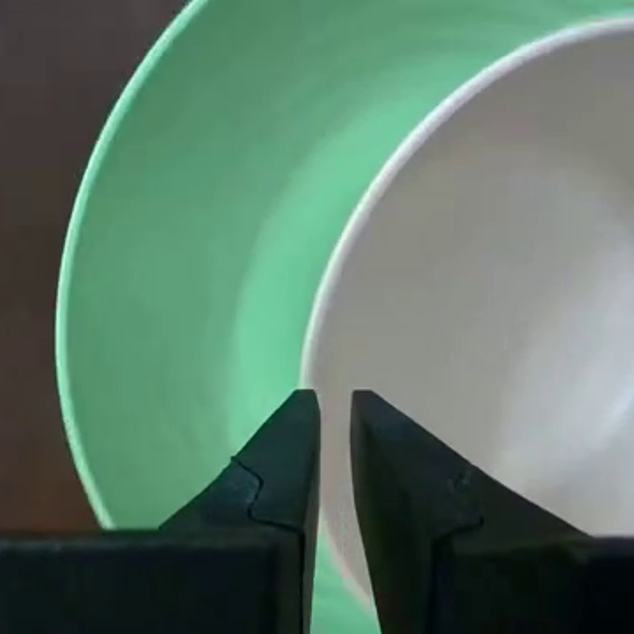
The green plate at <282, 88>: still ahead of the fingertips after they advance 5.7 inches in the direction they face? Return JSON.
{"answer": false}
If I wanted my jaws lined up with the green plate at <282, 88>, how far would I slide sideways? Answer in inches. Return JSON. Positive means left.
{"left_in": 0.5}
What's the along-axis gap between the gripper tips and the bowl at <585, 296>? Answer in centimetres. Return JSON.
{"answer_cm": 9.6}
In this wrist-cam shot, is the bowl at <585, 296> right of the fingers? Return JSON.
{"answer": true}
